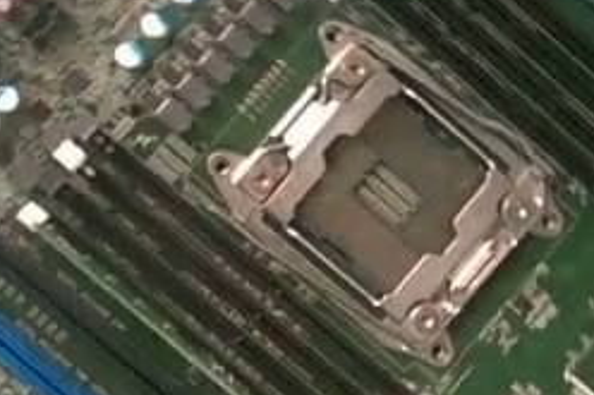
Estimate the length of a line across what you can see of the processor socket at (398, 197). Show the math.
Actual size ≈ 8.5 cm
Edge pixels: (293, 109), (491, 275)
Size in the image = √((491 − 293)² + (275 − 109)²) = 258 px
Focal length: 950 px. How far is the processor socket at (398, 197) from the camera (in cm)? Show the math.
Depth = focal length × actual size ÷ size in the image = 950 × 8.5 ÷ 258 = 31.3 cm
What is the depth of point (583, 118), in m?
0.311
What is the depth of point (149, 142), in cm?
31.0
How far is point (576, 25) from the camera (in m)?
0.313
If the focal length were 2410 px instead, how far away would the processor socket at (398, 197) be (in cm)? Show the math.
Depth = focal length × actual size ÷ size in the image = 2410 × 8.5 ÷ 258 = 79.4 cm
